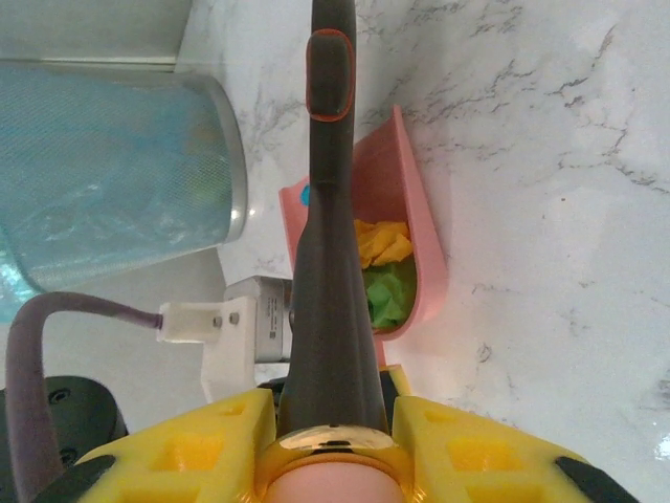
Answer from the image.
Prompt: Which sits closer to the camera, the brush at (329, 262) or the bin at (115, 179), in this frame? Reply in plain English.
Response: It's the brush.

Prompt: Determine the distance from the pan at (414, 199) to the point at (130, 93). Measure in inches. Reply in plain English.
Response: Around 13.7 inches, point to point.

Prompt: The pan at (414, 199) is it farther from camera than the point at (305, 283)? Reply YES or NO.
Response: YES

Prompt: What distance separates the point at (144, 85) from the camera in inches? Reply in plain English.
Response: Somewhere near 17.3 inches.

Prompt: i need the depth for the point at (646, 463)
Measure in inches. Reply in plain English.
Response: About 6.6 inches.

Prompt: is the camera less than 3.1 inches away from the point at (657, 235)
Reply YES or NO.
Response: NO

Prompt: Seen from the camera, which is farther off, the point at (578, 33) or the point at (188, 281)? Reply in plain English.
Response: The point at (188, 281) is more distant.

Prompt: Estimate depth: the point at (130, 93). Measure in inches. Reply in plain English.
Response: That's 16.6 inches.

